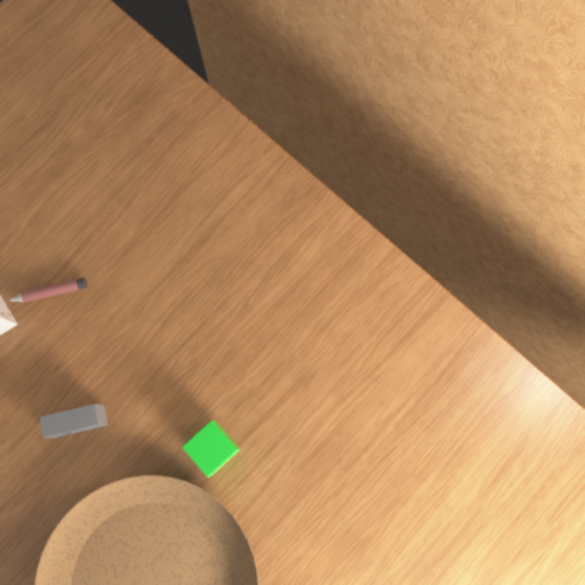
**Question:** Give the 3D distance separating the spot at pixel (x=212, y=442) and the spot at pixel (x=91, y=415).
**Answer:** about 14 cm

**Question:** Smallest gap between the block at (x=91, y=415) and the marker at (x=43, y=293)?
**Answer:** about 14 cm

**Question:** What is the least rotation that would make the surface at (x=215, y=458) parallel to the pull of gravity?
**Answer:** about 90°

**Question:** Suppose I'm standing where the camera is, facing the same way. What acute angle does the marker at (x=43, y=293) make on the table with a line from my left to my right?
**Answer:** about 14°

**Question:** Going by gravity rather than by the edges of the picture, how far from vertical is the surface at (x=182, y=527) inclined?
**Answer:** about 90°

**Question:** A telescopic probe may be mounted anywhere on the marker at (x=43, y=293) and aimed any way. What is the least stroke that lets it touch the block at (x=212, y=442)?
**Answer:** about 22 cm

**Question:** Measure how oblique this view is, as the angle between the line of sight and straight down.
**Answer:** about 11°

